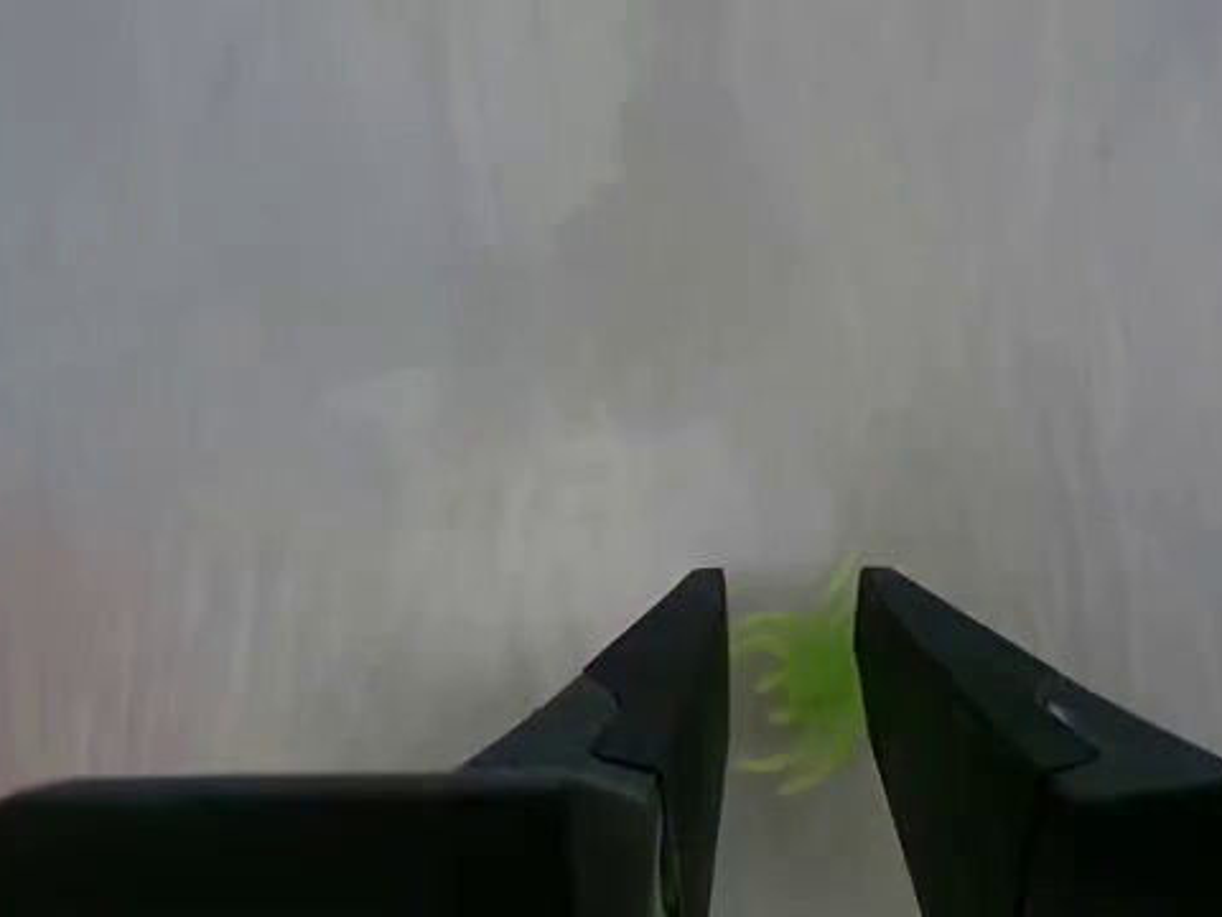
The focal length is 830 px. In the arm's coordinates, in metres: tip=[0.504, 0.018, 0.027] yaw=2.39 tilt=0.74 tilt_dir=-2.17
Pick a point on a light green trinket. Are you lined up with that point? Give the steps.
Light green trinket: at (790, 714)
Spot straight below the gripper: (794, 621)
Offset right in the picture ~ -0.001 m
Offset up in the picture ~ -0.013 m
Picture right, in the arm's axes = (cos(yaw), sin(yaw)) = (cos(2.39), sin(2.39)) = (-0.731, 0.683)
Picture up, in the arm's axes = (-sin(yaw), cos(yaw)) = (-0.683, -0.731)
Move = offset right * picture right + offset up * picture up = -0.001 * (-0.731, 0.683) + (-0.013) * (-0.683, -0.731) = (0.010, 0.009) m
New position = tip + move = (0.504, 0.018) + (0.010, 0.009) = (0.514, 0.027) m
Distance to move = sqrt(0.010**2 + 0.009**2) = 0.013 m
Lined up (within 0.02 m)? 0.013 < 0.02, so yes
